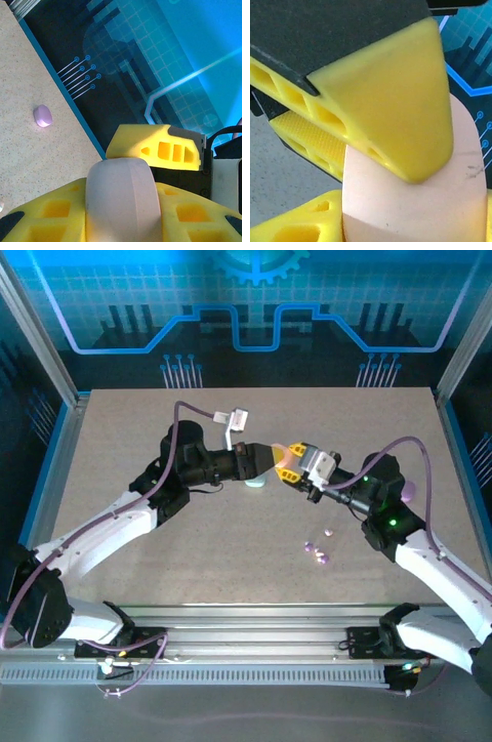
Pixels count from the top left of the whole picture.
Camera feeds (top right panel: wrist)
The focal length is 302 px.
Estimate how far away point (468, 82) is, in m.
0.744
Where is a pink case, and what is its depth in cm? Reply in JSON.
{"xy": [417, 210], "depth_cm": 7.6}
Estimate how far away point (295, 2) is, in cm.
7.1
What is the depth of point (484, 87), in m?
0.706
